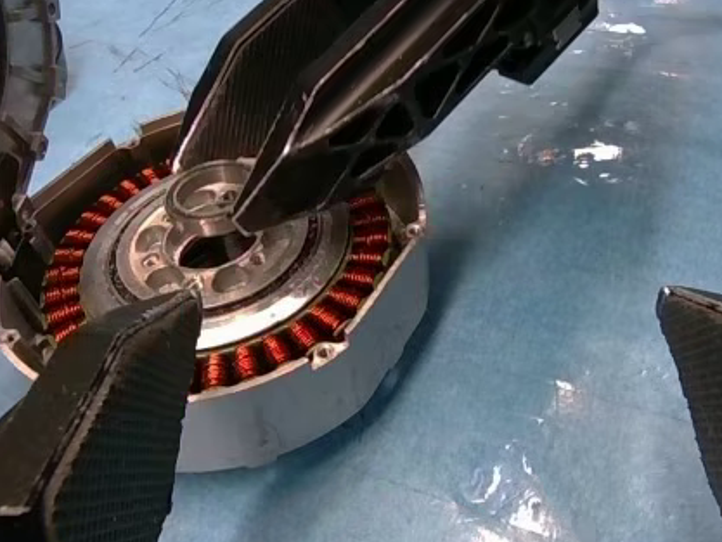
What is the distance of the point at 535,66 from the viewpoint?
5.71 inches

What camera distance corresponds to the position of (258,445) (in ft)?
0.420

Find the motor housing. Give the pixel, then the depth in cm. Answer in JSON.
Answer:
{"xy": [227, 340], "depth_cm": 13.1}

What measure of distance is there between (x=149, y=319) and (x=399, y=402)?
75mm

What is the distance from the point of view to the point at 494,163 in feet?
0.684

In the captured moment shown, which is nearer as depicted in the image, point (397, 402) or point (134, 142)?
point (397, 402)

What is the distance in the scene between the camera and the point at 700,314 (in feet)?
0.296

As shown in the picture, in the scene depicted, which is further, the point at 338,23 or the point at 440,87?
the point at 338,23

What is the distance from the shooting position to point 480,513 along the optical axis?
13.1 centimetres

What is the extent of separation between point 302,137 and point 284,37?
4.4cm

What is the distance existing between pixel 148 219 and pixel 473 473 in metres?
0.090

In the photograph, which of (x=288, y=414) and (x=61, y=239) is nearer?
(x=288, y=414)

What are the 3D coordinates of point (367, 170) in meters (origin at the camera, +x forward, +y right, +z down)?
(0.130, 0.001, -0.019)

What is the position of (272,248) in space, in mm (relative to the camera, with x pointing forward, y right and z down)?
(145, -19, -5)

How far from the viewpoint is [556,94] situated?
23.2 centimetres

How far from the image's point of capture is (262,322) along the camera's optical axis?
133mm

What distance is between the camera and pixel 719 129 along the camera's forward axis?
209 millimetres

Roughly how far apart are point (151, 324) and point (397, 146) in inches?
2.42
